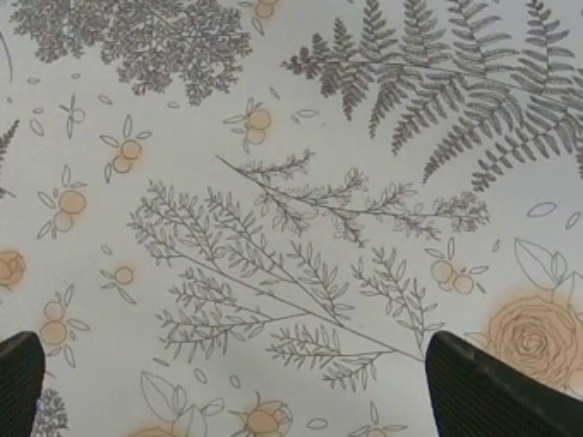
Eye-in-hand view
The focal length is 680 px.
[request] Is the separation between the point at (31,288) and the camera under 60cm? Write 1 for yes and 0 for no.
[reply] 1
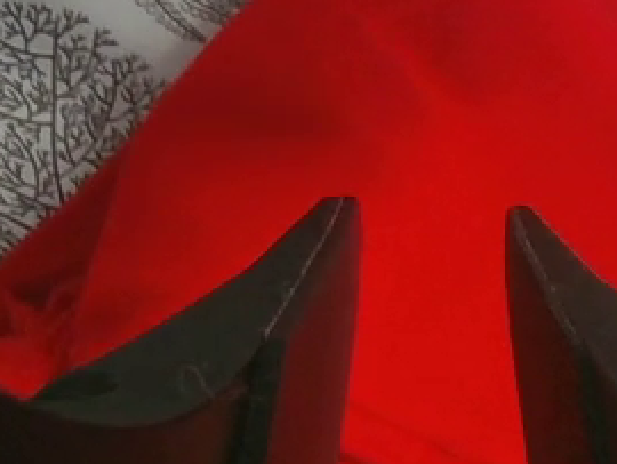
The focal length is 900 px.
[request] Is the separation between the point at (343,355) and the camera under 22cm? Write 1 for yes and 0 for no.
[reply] 1
